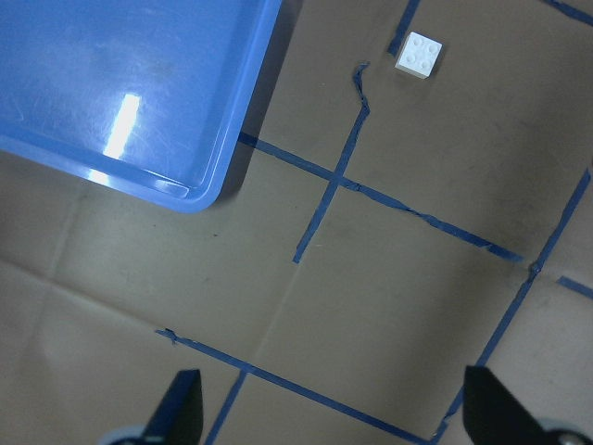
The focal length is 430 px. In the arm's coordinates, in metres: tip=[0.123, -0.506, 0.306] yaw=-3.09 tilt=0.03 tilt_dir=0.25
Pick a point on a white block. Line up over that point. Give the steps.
White block: pixel (419, 55)
Spot straight below the gripper: (318, 242)
Error right in the picture ≈ 0.099 m
Error up in the picture ≈ 0.183 m
Picture right, in the arm's axes = (cos(yaw), sin(yaw)) = (cos(-3.09), sin(-3.09)) = (-0.999, -0.052)
Picture up, in the arm's axes = (-sin(yaw), cos(yaw)) = (0.052, -0.999)
Move = error right × picture right + error up × picture up = 0.099 × (-0.999, -0.052) + 0.183 × (0.052, -0.999) = (-0.089, -0.188) m
New position = tip + move = (0.123, -0.506) + (-0.089, -0.188) = (0.034, -0.694) m
Length of the move = √((-0.089)² + (-0.188)²) = 0.208 m
Lined up before the move (within 0.02 m)? 0.208 ≥ 0.02, so no
